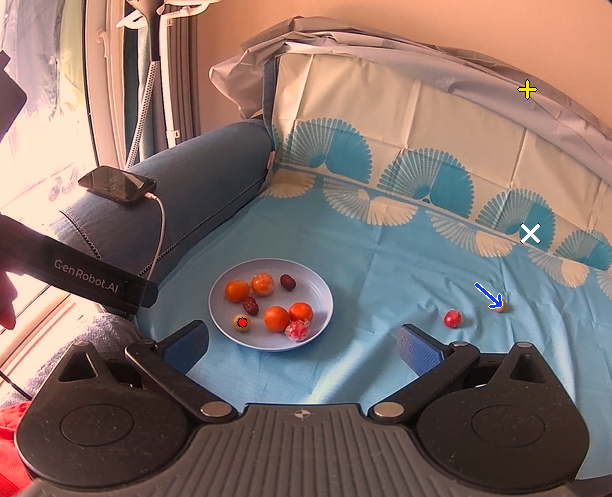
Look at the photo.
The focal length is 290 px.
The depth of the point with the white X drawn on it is 25.2 inches.
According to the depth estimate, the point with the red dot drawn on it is 15.6 inches from the camera.
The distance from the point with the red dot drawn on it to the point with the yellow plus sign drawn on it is 33.6 inches.
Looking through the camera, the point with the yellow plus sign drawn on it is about 20.0 inches away.
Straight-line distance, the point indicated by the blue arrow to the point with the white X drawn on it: 13.5 inches.
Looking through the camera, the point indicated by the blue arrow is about 18.3 inches away.
